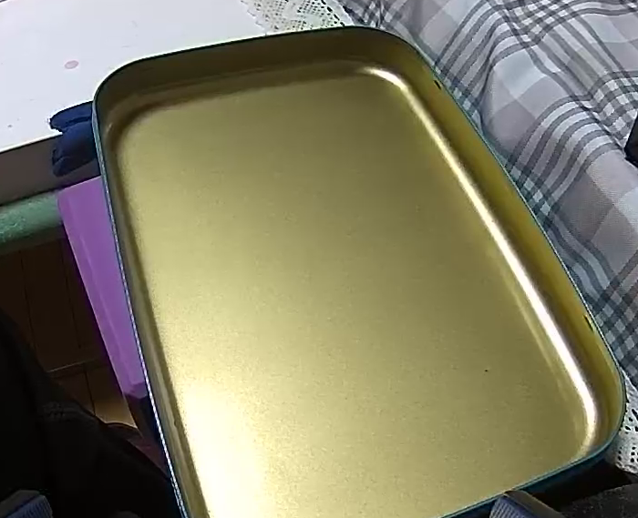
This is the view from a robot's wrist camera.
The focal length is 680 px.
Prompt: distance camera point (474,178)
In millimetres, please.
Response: 376 millimeters

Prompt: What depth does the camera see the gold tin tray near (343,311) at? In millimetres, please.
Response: 325 millimeters

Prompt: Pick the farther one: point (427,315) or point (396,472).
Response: point (427,315)

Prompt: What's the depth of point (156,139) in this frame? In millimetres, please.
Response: 385 millimeters

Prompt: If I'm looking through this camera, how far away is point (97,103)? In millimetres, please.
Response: 361 millimeters

